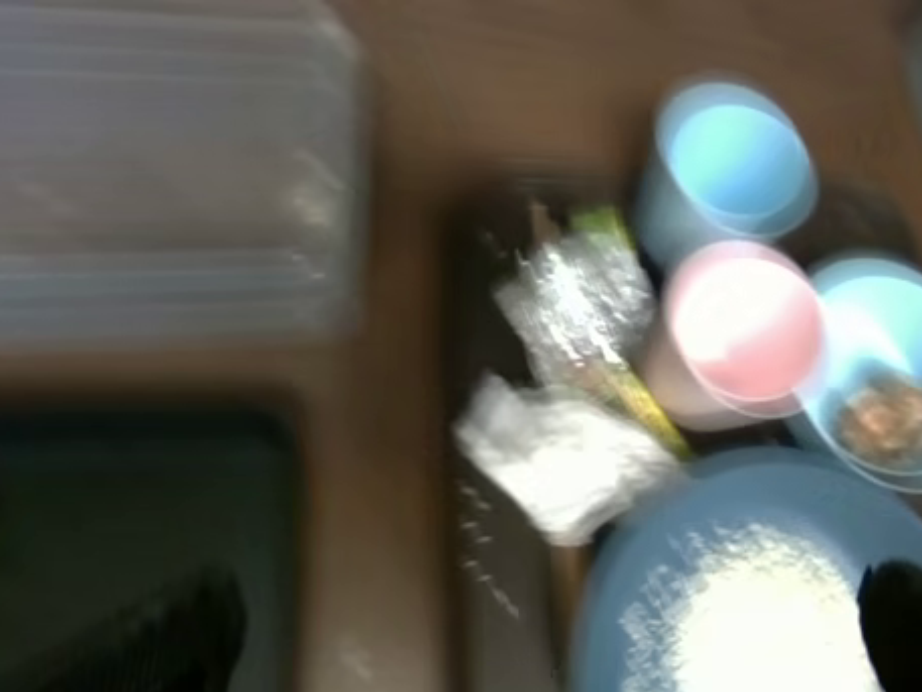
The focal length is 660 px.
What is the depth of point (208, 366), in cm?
33.5
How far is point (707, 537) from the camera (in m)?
0.345
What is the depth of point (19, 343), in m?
0.322
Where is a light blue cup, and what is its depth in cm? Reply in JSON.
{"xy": [727, 190], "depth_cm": 36.6}
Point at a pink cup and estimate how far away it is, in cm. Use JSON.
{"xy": [733, 366], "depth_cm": 29.6}
